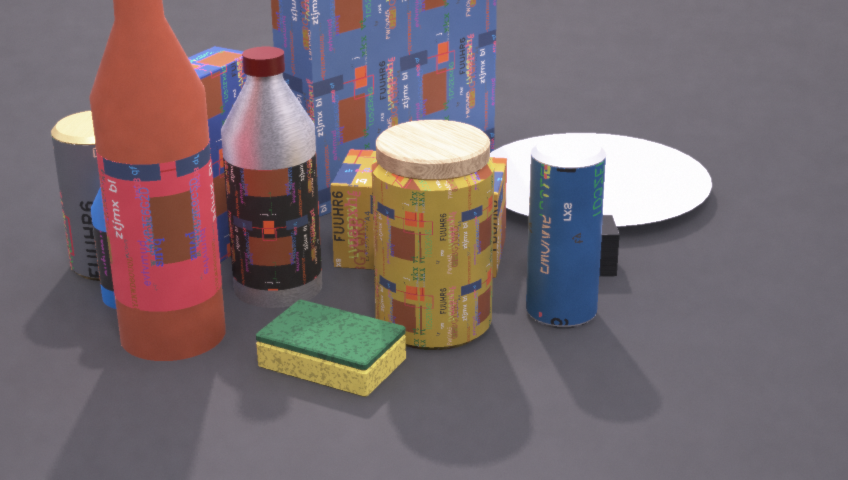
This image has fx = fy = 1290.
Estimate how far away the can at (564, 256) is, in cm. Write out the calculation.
True size ≈ 14.0 cm
Edge pixels: (562, 328), (568, 136)
Size in pixels = √((568 - 562)² + (328 - 136)²) = 192 px
Depth = focal length · true size / size in pixels = 1290 · 14.0 / 192 = 94.1 cm
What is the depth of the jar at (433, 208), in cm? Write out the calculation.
True size ≈ 16.2 cm
Edge pixels: (433, 120), (433, 349)
Size in pixels = 349 - 120 = 229 px
Depth = focal length · true size / size in pixels = 1290 · 16.2 / 229 = 91.3 cm
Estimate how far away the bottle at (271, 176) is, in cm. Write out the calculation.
True size ≈ 6.7 cm
Edge pixels: (225, 180), (316, 174)
Size in pixels = √((316 - 225)² + (180 - 174)²) = 91 px
Depth = focal length · true size / size in pixels = 1290 · 6.7 / 91 = 95.0 cm
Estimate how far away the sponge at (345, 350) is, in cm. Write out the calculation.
True size ≈ 9.7 cm
Edge pixels: (261, 329), (398, 364)
Size in pixels = √((398 - 261)² + (364 - 329)²) = 141 px
Depth = focal length · true size / size in pixels = 1290 · 9.7 / 141 = 88.7 cm
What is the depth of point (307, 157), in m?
0.94
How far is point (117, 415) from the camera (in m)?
0.85
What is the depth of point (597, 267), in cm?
93.7
